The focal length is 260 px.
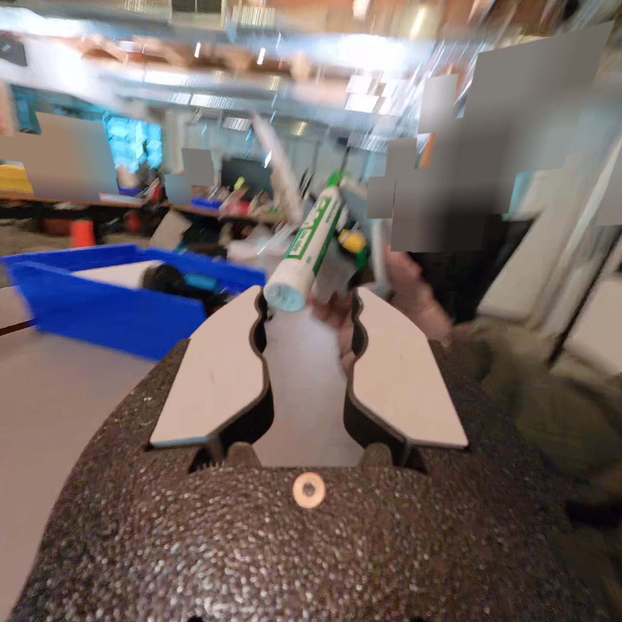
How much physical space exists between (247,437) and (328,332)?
0.459 m

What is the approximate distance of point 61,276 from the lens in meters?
0.318

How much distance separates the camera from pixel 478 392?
7.3 centimetres

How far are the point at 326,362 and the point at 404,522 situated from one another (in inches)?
14.88

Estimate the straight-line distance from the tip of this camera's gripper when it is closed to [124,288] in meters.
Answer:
0.271

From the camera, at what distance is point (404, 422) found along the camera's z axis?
6.5 centimetres

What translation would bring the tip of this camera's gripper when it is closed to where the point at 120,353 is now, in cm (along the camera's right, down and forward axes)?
(-25.8, 6.8, 21.0)

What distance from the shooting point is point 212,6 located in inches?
109.69

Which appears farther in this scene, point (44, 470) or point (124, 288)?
point (124, 288)

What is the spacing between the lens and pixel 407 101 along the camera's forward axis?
441.3cm

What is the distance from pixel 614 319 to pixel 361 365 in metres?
3.662

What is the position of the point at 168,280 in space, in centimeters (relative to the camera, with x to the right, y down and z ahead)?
(-18.2, -4.0, 33.3)

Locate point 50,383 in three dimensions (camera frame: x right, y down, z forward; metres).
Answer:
(-0.284, 0.079, 0.284)

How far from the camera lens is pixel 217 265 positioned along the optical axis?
50.1cm

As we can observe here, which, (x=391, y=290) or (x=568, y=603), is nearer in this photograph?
(x=568, y=603)

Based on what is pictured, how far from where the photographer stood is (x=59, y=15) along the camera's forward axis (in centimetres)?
323.0

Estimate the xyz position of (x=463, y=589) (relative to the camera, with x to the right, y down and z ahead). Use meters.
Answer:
(0.022, 0.041, 0.038)

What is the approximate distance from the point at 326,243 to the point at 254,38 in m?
4.244

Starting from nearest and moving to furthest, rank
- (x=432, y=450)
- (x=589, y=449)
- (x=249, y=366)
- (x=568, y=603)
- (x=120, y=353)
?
(x=568, y=603) < (x=432, y=450) < (x=249, y=366) < (x=589, y=449) < (x=120, y=353)

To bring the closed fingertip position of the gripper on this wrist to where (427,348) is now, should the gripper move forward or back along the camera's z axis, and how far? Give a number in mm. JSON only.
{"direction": "back", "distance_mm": 55}

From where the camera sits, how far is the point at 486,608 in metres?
0.037

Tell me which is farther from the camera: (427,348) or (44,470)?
(44,470)

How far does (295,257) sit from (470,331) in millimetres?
256

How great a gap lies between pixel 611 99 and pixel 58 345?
461.6cm

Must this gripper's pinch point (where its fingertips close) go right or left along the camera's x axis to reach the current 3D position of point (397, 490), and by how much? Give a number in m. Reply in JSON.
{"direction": "right", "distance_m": 0.017}

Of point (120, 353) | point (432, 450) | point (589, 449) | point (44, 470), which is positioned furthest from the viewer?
point (120, 353)

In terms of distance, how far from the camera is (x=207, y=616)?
0.036 m
